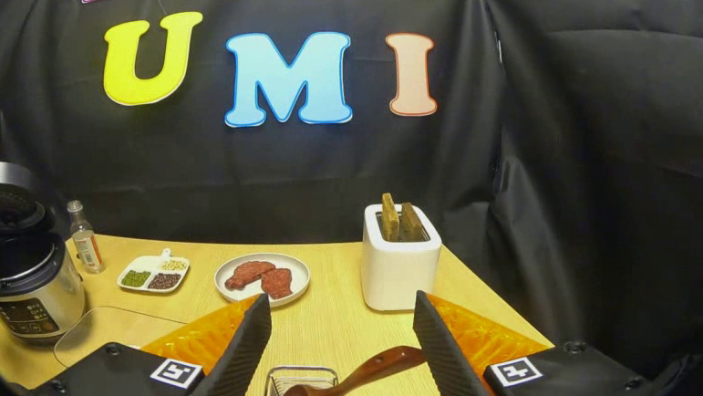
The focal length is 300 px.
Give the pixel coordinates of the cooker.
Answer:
(28, 281)

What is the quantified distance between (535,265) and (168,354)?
1.114m

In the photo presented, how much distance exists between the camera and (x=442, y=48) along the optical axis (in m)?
0.888

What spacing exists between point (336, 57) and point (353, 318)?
0.810 meters

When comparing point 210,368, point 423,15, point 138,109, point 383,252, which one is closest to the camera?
point 210,368

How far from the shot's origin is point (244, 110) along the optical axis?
30.96 inches

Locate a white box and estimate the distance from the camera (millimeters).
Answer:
(401,264), 468 millimeters

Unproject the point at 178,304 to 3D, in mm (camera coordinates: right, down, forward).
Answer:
(-349, 256, 479)

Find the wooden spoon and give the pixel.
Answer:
[340, 388]

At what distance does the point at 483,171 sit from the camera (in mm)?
1039

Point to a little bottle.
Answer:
[82, 236]

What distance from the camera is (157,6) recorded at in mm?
594

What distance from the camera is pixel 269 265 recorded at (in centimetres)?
63.6

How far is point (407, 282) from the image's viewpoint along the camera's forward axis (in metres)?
0.482

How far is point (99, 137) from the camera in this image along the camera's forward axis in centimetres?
66.2

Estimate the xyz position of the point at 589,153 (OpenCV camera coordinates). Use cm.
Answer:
(71.1, -12.8, 63.3)

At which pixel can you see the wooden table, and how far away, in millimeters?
(340, 317), 498 millimeters

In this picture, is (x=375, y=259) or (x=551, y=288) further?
(x=551, y=288)

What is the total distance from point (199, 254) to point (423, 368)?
638 mm

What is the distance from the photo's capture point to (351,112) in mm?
868

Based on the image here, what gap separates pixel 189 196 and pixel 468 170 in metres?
0.986

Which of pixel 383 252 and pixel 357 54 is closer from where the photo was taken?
pixel 383 252
